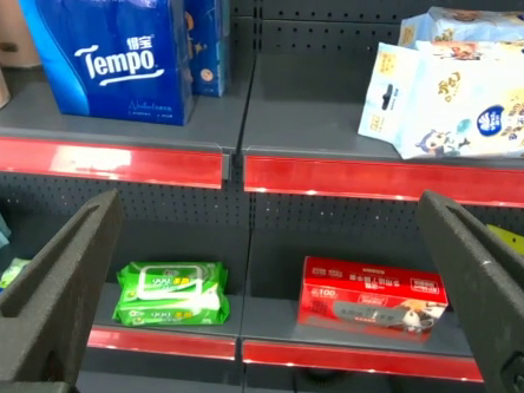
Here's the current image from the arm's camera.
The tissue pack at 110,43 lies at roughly 39.6 centimetres from the camera.
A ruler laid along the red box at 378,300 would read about 23.1 centimetres.
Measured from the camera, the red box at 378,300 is 63.6 centimetres away.
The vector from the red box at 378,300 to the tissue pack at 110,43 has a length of 53.7 centimetres.
